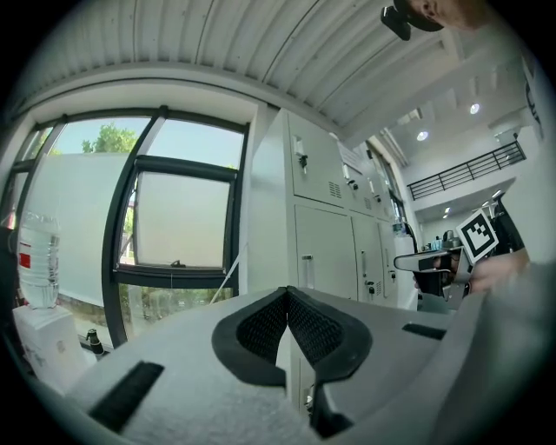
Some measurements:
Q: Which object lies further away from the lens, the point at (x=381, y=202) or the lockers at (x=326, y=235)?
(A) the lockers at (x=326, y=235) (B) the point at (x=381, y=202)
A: B
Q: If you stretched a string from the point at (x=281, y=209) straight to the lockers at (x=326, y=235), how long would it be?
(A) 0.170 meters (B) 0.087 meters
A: A
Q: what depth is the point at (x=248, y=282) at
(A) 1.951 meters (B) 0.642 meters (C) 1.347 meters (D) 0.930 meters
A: B
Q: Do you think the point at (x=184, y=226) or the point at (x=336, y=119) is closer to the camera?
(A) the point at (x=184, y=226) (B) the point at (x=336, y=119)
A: A
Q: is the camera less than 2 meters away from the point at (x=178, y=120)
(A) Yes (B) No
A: A
